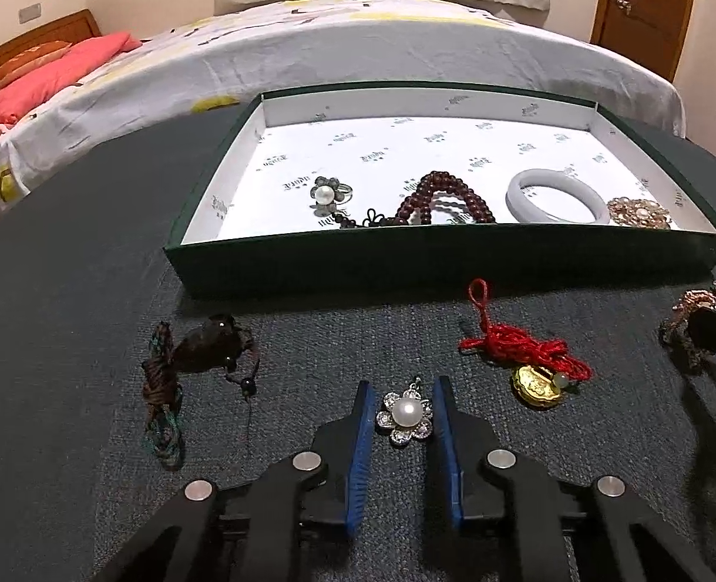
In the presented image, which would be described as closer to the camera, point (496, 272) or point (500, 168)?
point (496, 272)

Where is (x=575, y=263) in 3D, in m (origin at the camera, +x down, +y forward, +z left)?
(-0.014, 0.152, -0.105)

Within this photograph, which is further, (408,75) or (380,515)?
(408,75)

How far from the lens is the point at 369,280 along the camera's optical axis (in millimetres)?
159

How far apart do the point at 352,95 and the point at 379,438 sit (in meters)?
0.279

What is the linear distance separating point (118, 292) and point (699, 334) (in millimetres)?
307

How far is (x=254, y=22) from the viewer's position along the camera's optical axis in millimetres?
703

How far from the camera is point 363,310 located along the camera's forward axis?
15.9cm

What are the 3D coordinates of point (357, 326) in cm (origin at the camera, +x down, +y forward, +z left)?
(1.5, 15.3, 0.0)

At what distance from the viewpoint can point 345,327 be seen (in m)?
0.153

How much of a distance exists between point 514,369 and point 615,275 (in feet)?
0.300

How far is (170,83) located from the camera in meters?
0.435

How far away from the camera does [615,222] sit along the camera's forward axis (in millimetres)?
191

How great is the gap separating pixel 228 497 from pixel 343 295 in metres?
0.107

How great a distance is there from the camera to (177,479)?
111 millimetres

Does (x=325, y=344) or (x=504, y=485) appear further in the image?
(x=325, y=344)

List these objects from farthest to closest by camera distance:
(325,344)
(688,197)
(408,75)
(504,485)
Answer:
1. (408,75)
2. (688,197)
3. (325,344)
4. (504,485)

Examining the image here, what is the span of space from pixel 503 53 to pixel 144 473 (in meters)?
0.594

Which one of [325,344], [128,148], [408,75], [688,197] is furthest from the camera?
[408,75]

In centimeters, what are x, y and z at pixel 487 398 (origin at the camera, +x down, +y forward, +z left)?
(4.1, 12.7, -4.9)

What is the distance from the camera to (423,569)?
8.8 centimetres

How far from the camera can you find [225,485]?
4.34 inches

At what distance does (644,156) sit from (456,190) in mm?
195
